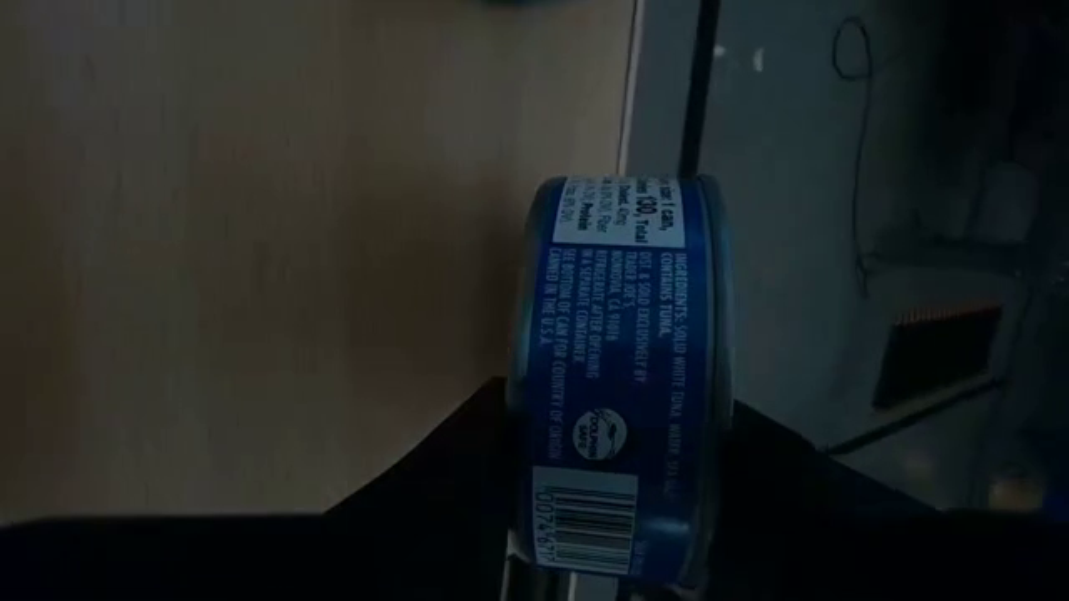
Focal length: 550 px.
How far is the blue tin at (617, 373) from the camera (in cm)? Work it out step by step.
Actual size: about 3.2 cm
Edge pixels: (513, 361), (728, 386)
Size in pixels = sqrt((728 - 513)^2 + (386 - 361)^2) = 216 px
Distance from the camera = focal length * actual size / size in pixels = 550 * 3.2 / 216 = 8.1 cm
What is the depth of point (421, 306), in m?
0.140
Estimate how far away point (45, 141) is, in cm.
9.2
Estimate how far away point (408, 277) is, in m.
0.136
